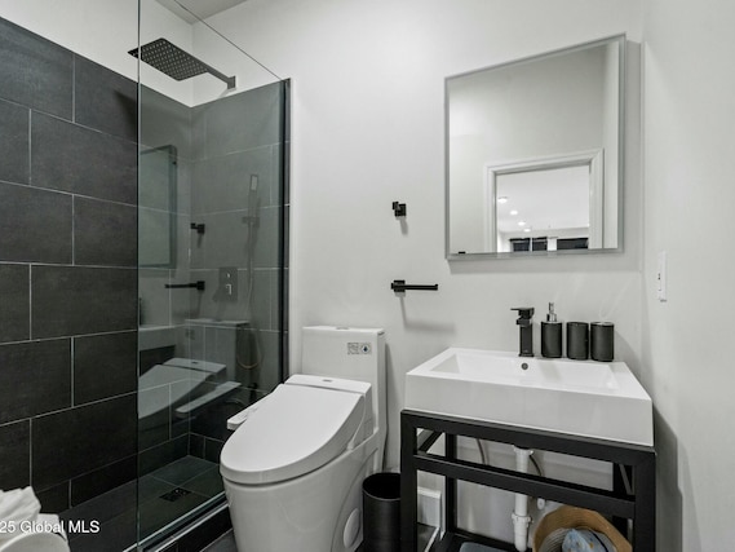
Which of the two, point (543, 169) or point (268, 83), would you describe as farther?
point (268, 83)

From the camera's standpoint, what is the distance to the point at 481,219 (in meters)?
1.51

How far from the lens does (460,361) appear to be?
142 cm

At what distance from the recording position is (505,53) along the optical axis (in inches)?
58.5

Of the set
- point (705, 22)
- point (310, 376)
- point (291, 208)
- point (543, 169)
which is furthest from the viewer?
point (291, 208)

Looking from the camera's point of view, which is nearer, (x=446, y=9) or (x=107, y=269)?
(x=446, y=9)

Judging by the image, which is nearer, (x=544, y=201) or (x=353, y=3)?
(x=544, y=201)

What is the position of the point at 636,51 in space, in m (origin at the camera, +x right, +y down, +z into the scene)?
(0.93, -0.78, 1.28)

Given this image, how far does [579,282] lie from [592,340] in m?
0.22

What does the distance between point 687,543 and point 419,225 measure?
126cm

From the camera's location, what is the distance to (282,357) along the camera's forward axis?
2.00 meters

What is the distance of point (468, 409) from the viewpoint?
3.54ft

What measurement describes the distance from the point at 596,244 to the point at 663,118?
454 mm

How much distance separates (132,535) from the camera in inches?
63.9

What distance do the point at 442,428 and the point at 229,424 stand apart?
94 centimetres

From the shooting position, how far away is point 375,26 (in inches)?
69.6

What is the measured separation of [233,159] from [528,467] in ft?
5.84

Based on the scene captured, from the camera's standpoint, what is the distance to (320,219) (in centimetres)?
192

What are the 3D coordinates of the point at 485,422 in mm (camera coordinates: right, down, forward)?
(330, 407, 1050)

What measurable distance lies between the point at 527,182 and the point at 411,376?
868 mm

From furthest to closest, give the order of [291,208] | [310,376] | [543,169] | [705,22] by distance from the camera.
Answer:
1. [291,208]
2. [310,376]
3. [543,169]
4. [705,22]

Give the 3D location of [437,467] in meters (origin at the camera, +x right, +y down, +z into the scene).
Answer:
(0.21, 0.56, 1.11)

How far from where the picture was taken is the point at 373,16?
1773 mm
